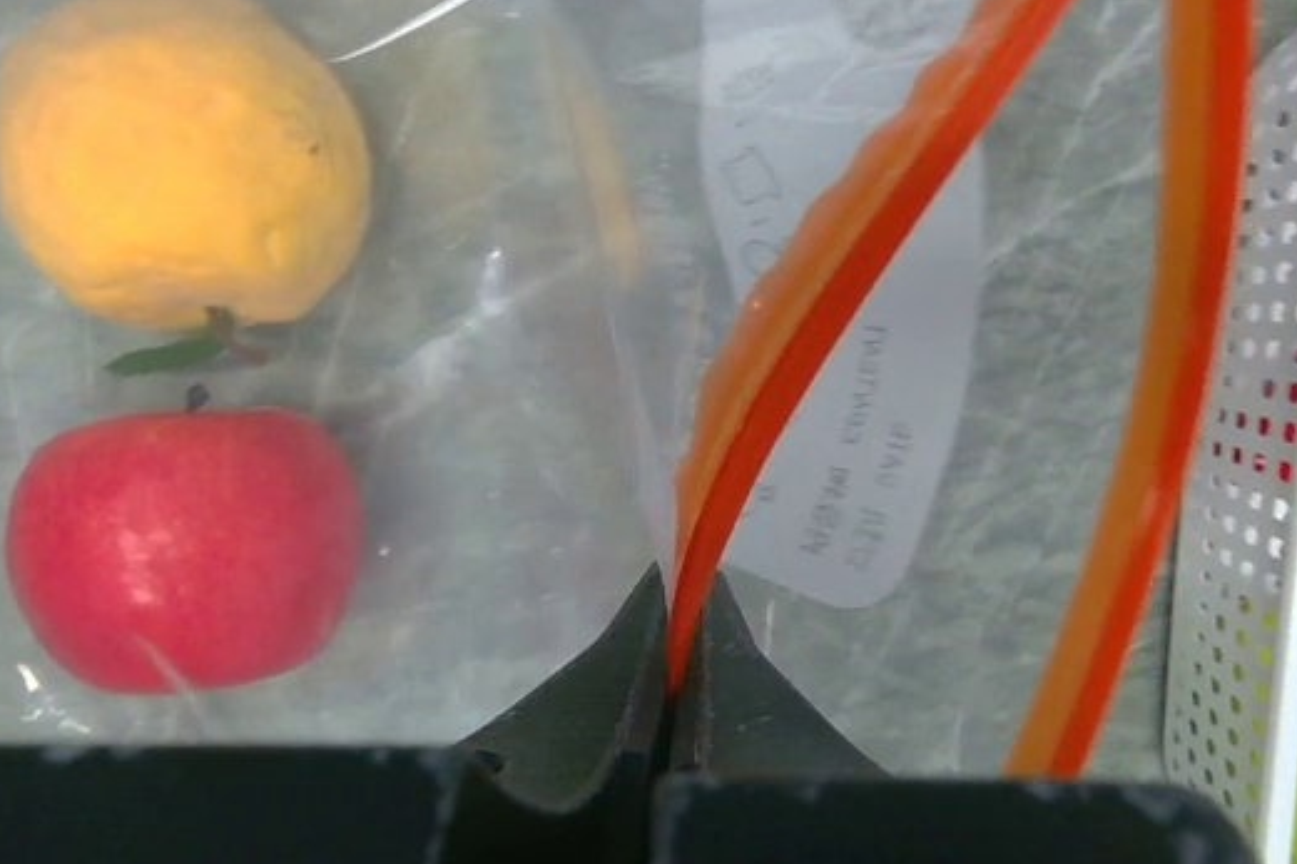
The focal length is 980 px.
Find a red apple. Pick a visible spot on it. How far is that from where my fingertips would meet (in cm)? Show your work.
Where the fingertips would meet: pixel (691, 588), depth ≈ 14.9 cm
Red apple: pixel (182, 546), depth ≈ 22.2 cm
Ahead = object depth - fingertip depth = 22.2 - 14.9 = 7.3 cm
Right of the fingertips ≈ -12.0 cm
Down from the fingertips ≈ -0.1 cm
Distance = √(ahead² + right² + down²) = √(7.3² + (-12.0)² + (-0.1)²) = 14.0 cm
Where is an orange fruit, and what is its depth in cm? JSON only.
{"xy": [177, 148], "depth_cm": 21.3}
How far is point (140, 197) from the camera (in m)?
0.21
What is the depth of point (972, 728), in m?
0.36
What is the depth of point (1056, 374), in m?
0.34
